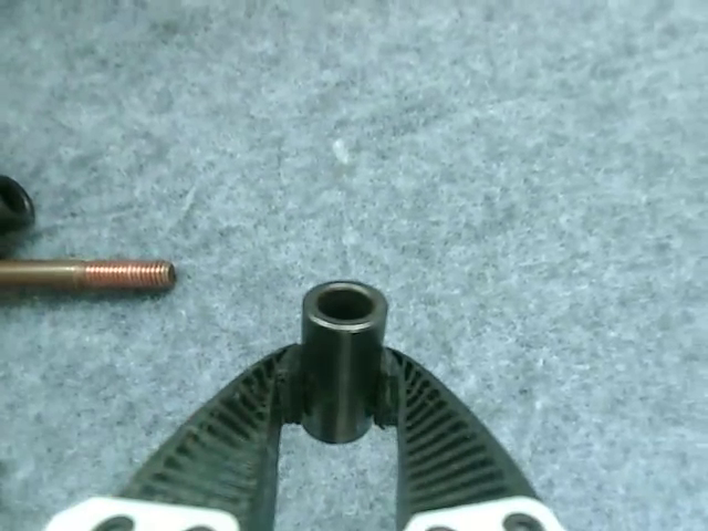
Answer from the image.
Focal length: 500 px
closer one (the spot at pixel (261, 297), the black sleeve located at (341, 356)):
black sleeve located at (341, 356)
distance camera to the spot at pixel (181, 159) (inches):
6.9
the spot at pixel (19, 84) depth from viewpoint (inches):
7.2
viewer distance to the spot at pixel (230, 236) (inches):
6.7
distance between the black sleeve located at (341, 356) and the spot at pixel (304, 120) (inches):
4.0
